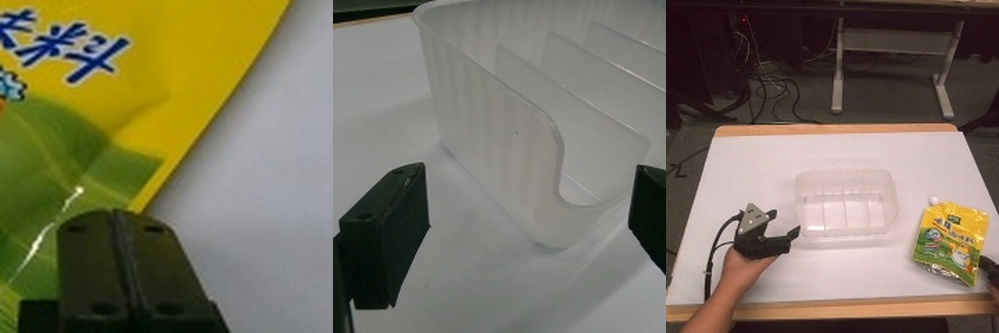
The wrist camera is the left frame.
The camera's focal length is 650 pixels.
larger camera distance the spot at pixel x=132, y=248 or the spot at pixel x=191, y=245:
the spot at pixel x=191, y=245
nearer to lens (the spot at pixel x=105, y=307 / the spot at pixel x=316, y=203):
the spot at pixel x=105, y=307
the spot at pixel x=132, y=248–the spot at pixel x=316, y=200 distance:
7.4 cm
depth at the spot at pixel x=310, y=165:
16.4 cm
